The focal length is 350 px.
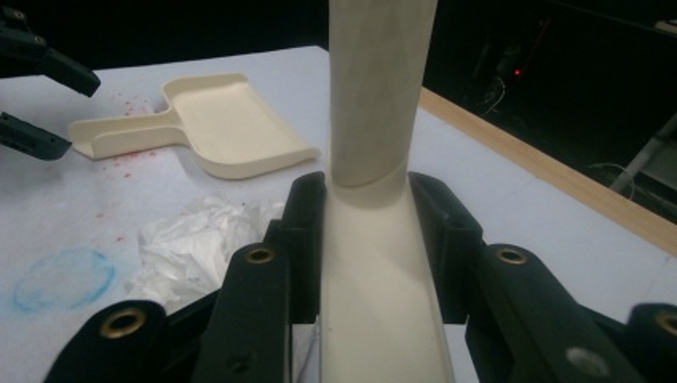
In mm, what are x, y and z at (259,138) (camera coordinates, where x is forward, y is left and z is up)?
(337, 75, 53)

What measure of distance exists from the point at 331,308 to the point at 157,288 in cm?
16.0

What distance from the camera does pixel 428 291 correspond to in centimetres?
7.9

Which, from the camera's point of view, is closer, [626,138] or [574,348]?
[574,348]

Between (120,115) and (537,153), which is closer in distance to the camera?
(120,115)

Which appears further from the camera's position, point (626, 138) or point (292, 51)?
point (626, 138)

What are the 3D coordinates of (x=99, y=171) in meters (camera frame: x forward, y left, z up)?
(0.272, 0.188, 0.017)

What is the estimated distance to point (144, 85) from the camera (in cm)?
39.0

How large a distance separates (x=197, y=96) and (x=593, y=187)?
0.455 meters

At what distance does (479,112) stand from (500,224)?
1645 millimetres

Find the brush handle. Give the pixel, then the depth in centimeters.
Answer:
(376, 264), 8.4 centimeters

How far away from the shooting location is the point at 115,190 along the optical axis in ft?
0.850

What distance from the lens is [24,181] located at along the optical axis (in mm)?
254

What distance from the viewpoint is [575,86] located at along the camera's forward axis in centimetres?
148.9

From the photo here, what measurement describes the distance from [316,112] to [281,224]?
1.074 ft

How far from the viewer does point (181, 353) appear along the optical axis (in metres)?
0.063

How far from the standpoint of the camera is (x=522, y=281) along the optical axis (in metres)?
0.065

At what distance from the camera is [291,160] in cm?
30.1
